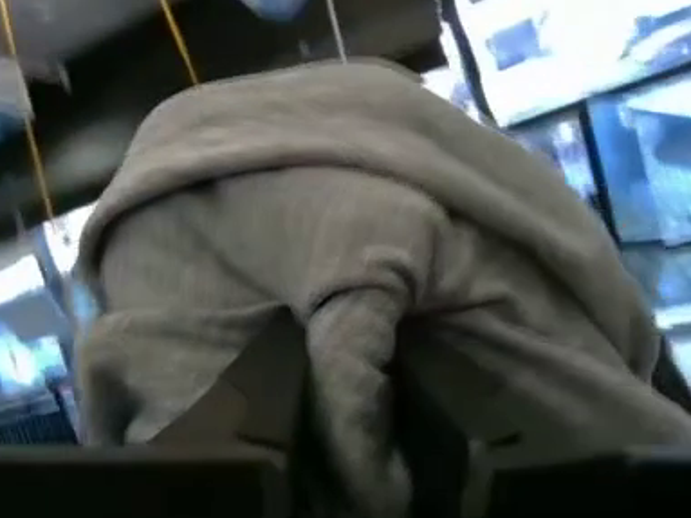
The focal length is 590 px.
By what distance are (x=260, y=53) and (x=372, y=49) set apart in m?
0.618

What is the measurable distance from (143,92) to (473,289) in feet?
11.795

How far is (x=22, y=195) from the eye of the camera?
3.491 meters

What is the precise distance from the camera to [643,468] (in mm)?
39

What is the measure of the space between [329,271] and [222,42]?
340.4 centimetres

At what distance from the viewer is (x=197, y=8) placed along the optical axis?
321.1cm

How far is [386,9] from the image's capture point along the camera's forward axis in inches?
119.37

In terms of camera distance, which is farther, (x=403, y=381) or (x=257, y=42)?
(x=257, y=42)

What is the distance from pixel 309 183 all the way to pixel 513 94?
126.59 inches

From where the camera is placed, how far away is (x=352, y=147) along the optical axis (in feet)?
0.344

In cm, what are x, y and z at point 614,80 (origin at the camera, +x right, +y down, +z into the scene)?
(132.2, -88.9, 301.6)

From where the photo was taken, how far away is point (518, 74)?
307.0cm

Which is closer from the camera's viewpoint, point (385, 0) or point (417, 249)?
point (417, 249)

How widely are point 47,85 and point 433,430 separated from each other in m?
3.994

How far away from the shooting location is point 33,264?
11.530 ft

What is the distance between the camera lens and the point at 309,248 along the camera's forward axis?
101mm

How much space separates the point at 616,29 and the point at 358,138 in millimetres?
3353

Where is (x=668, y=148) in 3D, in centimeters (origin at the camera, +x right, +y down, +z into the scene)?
(158.9, -54.9, 305.3)

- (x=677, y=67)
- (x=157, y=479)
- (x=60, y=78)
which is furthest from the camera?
(x=60, y=78)

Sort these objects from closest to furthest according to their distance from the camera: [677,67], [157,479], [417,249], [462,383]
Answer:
1. [157,479]
2. [462,383]
3. [417,249]
4. [677,67]

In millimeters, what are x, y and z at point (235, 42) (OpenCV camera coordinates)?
(-619, -1213, 3185)

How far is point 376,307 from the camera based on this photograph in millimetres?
96

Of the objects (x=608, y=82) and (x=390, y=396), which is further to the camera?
(x=608, y=82)
